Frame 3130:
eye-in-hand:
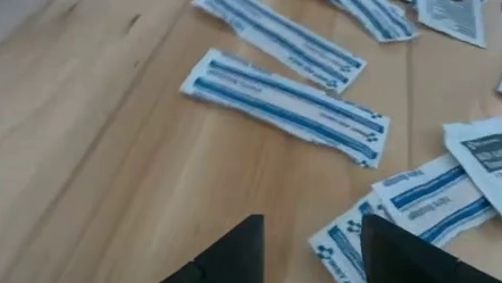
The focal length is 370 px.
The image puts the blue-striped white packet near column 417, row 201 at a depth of 14.3 centimetres.
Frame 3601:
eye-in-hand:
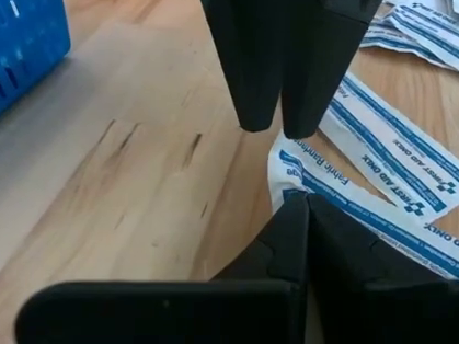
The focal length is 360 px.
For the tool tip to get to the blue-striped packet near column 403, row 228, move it 3.0 centimetres right, 0.5 centimetres down and 0.2 centimetres back.
